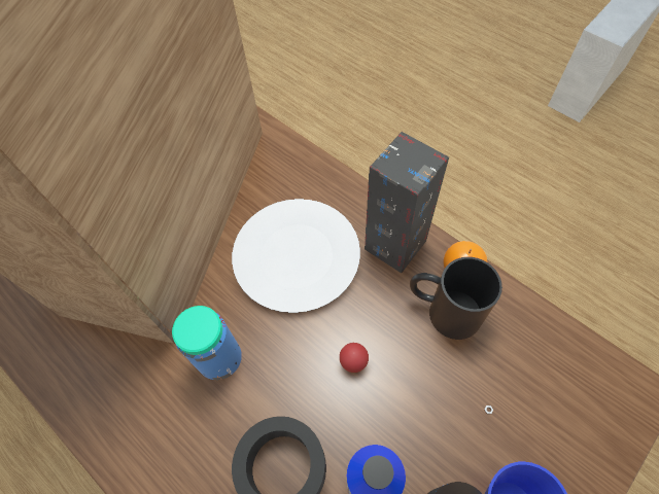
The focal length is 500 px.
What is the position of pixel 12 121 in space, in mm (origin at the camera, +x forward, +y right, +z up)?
(357, -224, 89)

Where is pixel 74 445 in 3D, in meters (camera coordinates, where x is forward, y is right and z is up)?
(0.655, -0.331, -0.257)

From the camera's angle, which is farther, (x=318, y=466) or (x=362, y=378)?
(x=362, y=378)

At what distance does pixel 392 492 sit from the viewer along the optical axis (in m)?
0.510

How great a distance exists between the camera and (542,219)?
69.02 inches

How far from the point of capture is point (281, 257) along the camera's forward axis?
30.42 inches

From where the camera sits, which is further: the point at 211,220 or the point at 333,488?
the point at 211,220

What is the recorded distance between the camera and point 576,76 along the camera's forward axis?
1.828 m

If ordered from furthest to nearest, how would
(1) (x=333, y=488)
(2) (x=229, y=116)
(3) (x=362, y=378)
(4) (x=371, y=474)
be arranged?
(2) (x=229, y=116), (3) (x=362, y=378), (1) (x=333, y=488), (4) (x=371, y=474)

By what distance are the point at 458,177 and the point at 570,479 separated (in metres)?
1.359

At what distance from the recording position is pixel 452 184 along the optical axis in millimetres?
1837

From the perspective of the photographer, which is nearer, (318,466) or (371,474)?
(371,474)

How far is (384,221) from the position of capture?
0.673 meters

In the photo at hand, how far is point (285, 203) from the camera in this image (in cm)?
80.9

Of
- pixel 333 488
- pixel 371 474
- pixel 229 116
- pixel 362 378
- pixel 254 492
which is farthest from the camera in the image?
pixel 229 116

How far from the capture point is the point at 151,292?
0.612m

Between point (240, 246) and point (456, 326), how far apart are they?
34.0cm

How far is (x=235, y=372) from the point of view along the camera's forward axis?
0.694 metres

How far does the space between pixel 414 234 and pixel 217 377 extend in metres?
0.325

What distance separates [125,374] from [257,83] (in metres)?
1.659

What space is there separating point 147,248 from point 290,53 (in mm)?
1829

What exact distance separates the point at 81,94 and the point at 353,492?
45.7 cm

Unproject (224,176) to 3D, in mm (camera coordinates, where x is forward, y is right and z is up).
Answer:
(767, -159, 107)
